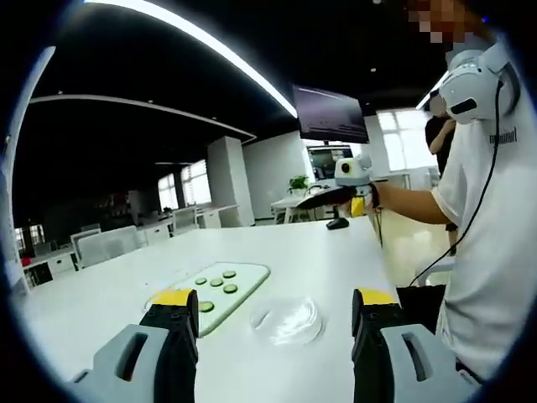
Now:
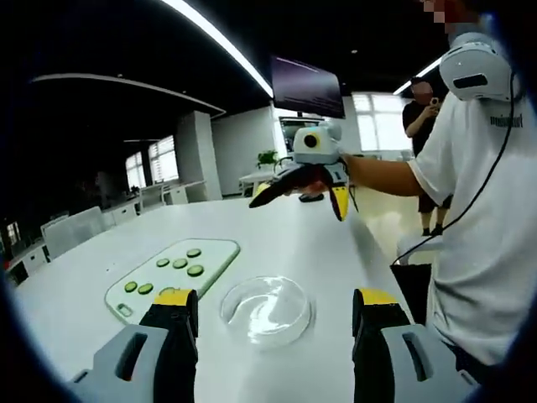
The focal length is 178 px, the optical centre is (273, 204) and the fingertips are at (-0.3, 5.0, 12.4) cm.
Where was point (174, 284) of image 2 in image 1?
[210, 299]
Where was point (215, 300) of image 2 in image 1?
[245, 313]
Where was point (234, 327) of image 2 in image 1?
[260, 336]
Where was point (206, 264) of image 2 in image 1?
[240, 284]
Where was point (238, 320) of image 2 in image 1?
[264, 330]
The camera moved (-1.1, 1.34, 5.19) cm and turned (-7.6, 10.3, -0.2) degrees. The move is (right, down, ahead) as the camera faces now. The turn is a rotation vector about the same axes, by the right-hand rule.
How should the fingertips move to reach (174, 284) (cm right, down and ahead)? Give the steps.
In image 1: (210, 299)
Lens distortion: too large to triangulate
Depth ≈ 23.8 cm
Right of the camera ≈ -16.4 cm
Down from the camera ≈ 13.1 cm
From the fingertips = (right, down, depth) - fingertips = (-16.4, 13.1, 23.8) - (-0.3, 5.0, 12.4) = (-16.1, 8.1, 11.4) cm
Between the fingers? no
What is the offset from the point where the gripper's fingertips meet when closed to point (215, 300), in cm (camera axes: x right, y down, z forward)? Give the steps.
In image 1: (245, 313)
Lens distortion: too large to triangulate
Depth ≈ 21.2 cm
Right of the camera ≈ -8.1 cm
Down from the camera ≈ 13.2 cm
From the fingertips = (right, down, depth) - fingertips = (-8.1, 13.2, 21.2) - (-0.3, 5.0, 12.4) = (-7.8, 8.2, 8.8) cm
Between the fingers? no
